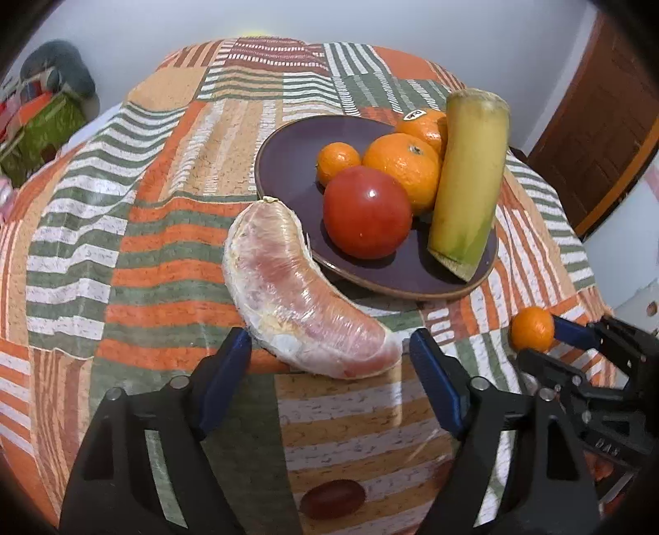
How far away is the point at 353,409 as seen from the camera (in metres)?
0.107

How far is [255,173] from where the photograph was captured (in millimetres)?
147

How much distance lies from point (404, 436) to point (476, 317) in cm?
8.8

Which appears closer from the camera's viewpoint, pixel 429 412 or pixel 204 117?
pixel 429 412

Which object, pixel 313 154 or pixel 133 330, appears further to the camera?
pixel 313 154

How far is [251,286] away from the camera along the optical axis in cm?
11.2

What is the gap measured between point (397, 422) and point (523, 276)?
172 mm

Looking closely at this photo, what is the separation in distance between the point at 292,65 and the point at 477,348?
454mm

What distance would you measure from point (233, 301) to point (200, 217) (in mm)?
66

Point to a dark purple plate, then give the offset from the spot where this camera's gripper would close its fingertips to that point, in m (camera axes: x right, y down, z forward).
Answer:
(287, 163), offset (-0.031, -0.108, 0.039)

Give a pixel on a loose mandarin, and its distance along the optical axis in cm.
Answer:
[531,328], 12.7 cm

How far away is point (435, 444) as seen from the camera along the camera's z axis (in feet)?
0.323

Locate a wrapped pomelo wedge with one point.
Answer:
(296, 288)

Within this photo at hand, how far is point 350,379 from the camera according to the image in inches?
4.52

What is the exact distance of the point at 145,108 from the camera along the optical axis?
20.5 cm

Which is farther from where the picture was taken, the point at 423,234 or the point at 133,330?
the point at 423,234

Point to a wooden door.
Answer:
(593, 123)

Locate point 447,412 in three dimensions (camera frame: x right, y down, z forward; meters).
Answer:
(0.039, 0.049, 0.067)

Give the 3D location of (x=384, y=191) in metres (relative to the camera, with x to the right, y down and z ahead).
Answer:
(0.026, -0.036, 0.117)

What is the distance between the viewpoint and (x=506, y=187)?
0.233 m

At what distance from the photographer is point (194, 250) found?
0.434 ft

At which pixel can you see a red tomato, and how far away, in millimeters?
(366, 210), 116 millimeters
